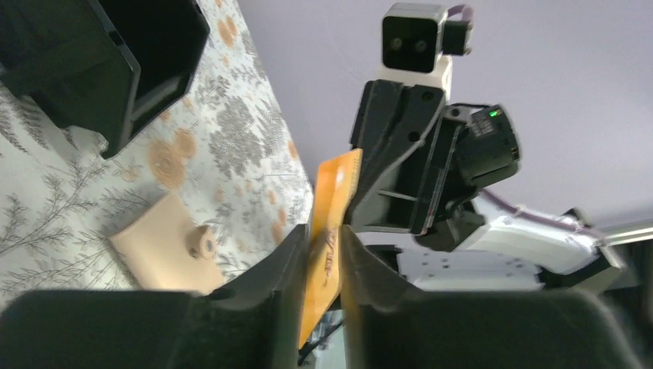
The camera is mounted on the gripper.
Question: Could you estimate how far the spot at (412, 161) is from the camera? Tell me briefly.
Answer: 9.0 inches from the camera.

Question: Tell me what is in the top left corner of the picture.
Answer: It is a black, box-like object with an open or screen-like face.

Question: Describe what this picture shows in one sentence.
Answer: A wrist camera looks past dark gripper fingers at a thin orange object, with a robot arm and a table covered in a patterned cloth behind it.

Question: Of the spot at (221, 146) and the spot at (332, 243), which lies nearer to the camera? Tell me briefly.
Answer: Looks like the spot at (332, 243).

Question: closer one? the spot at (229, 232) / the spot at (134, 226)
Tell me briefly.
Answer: Pretty sure it's the spot at (134, 226).

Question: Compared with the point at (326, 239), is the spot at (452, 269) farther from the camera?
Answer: yes

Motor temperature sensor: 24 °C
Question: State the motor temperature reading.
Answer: 24 °C

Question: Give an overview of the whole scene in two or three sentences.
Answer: Dark, blurry gripper fingers are at the bottom of the view, with a thin orange object upright at them. On the left, a black box-like object and a flat tan item rest on a white cloth printed with grey plants and orange spots. On the right, a black and white robot arm stands in front of a plain pale wall.

